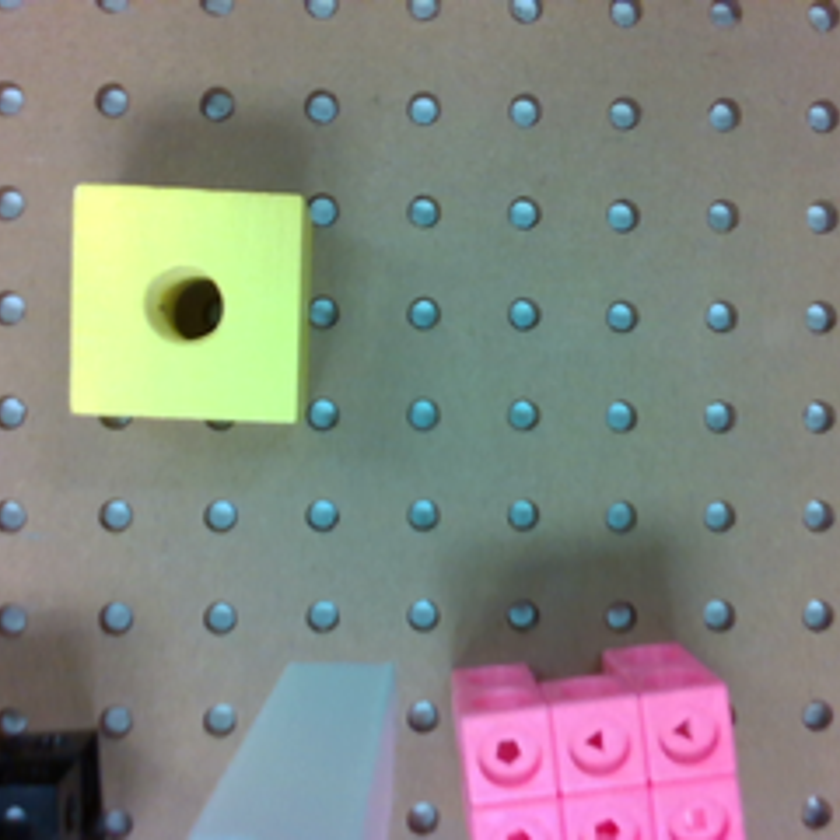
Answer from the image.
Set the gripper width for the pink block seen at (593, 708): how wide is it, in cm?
1.9 cm
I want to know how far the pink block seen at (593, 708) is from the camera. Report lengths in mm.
235 mm
